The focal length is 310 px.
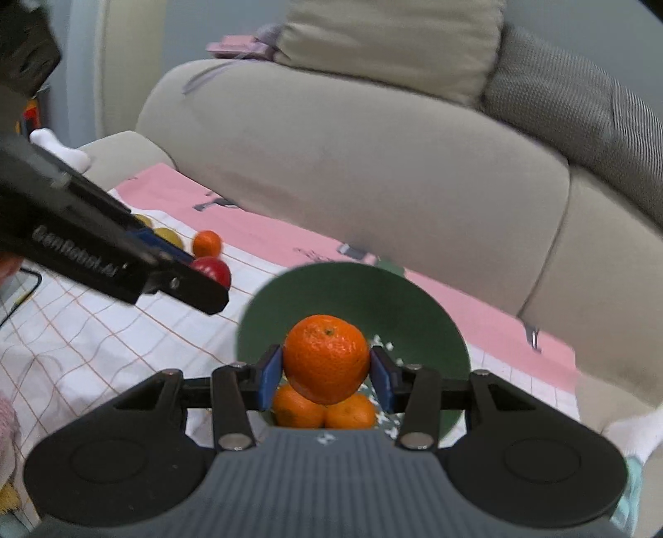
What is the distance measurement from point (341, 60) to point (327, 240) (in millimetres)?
336

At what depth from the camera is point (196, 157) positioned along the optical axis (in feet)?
1.90

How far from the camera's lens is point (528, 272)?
40.9 centimetres

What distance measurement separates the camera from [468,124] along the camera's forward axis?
1.349 feet

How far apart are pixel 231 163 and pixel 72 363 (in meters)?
0.45

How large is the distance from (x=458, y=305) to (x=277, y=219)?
12.68 inches

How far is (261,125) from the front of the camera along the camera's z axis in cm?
51.0

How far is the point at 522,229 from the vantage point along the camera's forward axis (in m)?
0.40

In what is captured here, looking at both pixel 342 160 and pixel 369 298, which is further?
pixel 342 160

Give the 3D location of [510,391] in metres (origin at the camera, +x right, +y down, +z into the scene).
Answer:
(0.053, 0.033, 0.073)

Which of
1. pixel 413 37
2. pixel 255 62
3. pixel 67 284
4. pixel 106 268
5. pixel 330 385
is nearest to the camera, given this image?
pixel 106 268

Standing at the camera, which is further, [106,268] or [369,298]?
[369,298]

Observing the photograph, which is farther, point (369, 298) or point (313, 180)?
point (313, 180)

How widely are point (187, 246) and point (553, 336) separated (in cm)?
58.3

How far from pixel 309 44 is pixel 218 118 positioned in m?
0.23

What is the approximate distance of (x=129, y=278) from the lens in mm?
85

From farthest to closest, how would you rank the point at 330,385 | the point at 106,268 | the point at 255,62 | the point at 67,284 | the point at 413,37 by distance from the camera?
the point at 255,62
the point at 413,37
the point at 67,284
the point at 330,385
the point at 106,268

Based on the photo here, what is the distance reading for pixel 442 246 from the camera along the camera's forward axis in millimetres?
450

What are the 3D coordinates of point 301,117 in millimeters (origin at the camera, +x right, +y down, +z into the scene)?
(-43, -278, 485)

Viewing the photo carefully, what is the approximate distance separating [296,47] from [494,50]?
374 mm

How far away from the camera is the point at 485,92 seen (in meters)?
0.42

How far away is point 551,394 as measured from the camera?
316 mm

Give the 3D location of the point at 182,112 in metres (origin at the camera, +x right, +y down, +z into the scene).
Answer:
(-0.325, -0.373, 0.573)
